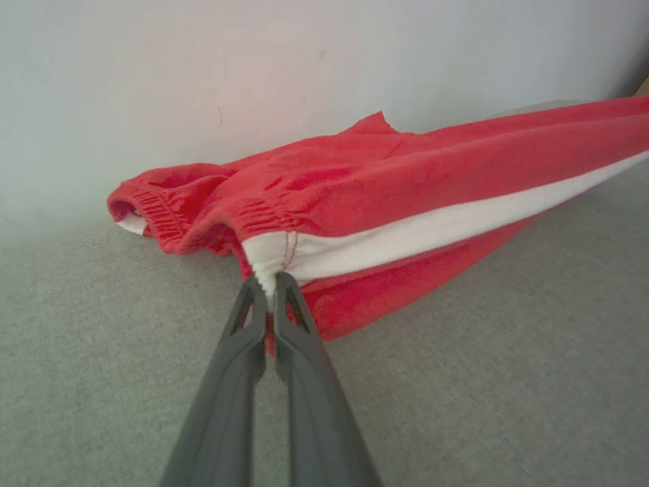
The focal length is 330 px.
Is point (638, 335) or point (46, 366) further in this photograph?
point (638, 335)

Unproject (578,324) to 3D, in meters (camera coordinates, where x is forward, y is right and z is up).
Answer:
(0.207, 0.149, -0.048)

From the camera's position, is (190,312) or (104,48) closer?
(190,312)

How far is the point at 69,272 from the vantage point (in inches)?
7.11

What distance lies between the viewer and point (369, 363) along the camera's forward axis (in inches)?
6.55

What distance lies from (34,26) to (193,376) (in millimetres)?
306

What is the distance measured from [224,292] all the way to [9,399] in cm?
11.0

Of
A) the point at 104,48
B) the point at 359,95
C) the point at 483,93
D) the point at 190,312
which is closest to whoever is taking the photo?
the point at 190,312

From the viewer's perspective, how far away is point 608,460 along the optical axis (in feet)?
0.495

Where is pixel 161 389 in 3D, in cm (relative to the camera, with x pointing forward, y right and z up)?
(13.7, -7.3, -6.6)

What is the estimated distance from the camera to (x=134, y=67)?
291mm

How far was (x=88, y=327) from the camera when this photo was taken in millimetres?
155

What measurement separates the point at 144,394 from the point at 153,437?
2.0cm

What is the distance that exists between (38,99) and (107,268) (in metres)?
0.203

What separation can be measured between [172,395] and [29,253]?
0.491 ft

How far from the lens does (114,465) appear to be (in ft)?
0.366

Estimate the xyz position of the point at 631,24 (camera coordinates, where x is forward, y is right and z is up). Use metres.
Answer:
(0.702, 0.610, 0.437)

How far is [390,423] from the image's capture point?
5.76 inches

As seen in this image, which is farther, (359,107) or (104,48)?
(359,107)

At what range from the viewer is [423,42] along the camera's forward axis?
0.456 m

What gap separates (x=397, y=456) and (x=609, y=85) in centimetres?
101.6

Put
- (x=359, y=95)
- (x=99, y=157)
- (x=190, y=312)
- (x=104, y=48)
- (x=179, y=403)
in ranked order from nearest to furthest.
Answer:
(x=179, y=403) < (x=190, y=312) < (x=104, y=48) < (x=99, y=157) < (x=359, y=95)

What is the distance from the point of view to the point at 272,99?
389mm
